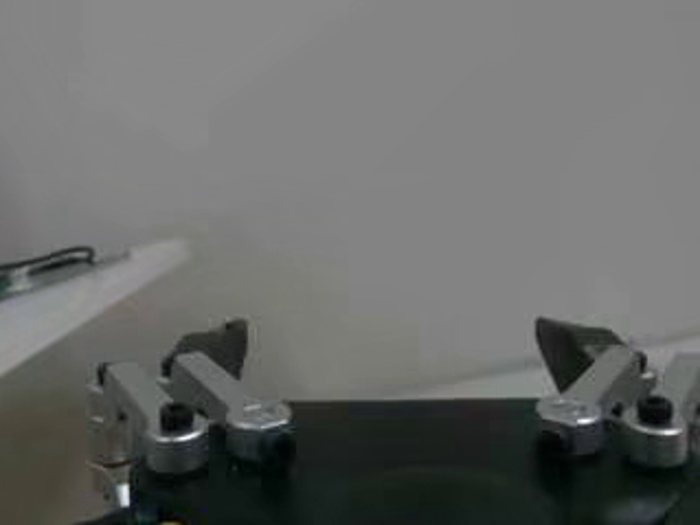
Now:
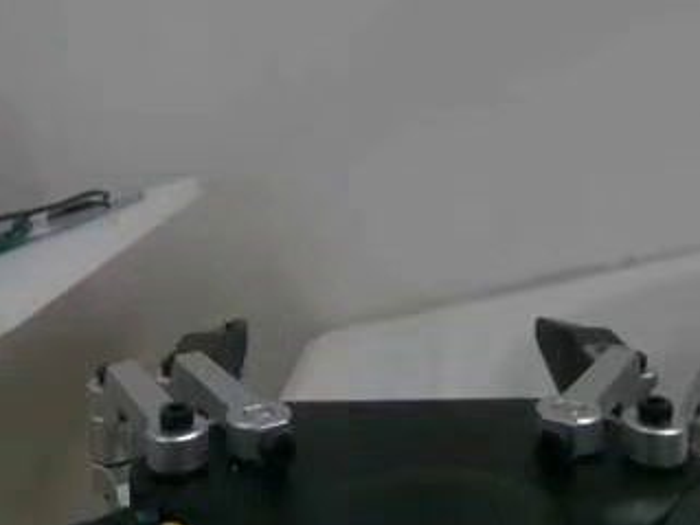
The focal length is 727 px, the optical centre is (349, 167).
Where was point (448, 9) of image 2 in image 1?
[449, 78]
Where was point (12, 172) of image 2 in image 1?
out of view
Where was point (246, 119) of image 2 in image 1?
[240, 181]
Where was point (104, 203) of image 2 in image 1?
[88, 260]
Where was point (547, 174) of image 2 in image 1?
[545, 248]
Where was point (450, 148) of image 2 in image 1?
[447, 218]
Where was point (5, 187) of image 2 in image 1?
out of view
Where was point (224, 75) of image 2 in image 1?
[220, 135]
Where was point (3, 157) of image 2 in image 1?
out of view
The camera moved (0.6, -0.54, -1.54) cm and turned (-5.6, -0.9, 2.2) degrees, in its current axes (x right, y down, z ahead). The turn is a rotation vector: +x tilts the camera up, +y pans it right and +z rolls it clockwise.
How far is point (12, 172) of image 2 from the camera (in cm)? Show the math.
Match in image 1: out of view, so can't triangulate
Depth ≈ 85.0 cm
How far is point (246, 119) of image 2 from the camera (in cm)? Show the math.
Match in image 1: (240, 181)
Lens distortion: small
Corrected for the turn = (240, 181) rotated by (5.6, 0.9, -2.2) degrees = (251, 114)
Disparity in x = 251 - 246 = 5 px, too small to triangulate
Depth ≈ 78.0 cm
